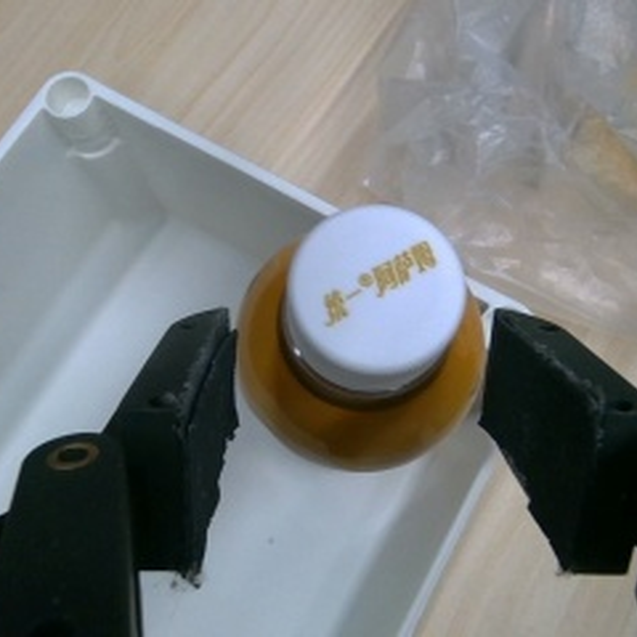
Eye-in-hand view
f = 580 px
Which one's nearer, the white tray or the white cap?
The nearer one is the white cap.
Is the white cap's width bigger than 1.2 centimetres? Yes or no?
yes
